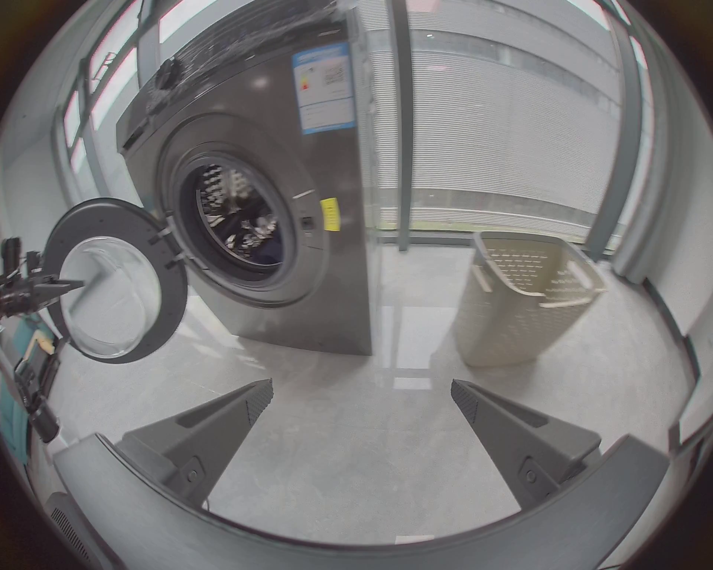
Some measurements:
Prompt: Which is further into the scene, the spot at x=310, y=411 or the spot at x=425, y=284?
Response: spot at x=425, y=284

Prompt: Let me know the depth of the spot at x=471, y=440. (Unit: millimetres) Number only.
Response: 385

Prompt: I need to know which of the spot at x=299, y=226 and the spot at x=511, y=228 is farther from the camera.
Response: spot at x=511, y=228

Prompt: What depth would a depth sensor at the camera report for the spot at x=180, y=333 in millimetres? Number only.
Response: 750

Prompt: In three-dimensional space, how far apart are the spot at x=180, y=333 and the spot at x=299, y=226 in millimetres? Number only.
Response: 964

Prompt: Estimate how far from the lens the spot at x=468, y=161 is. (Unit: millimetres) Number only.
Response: 761

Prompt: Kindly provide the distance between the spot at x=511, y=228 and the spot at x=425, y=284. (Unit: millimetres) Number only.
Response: 758

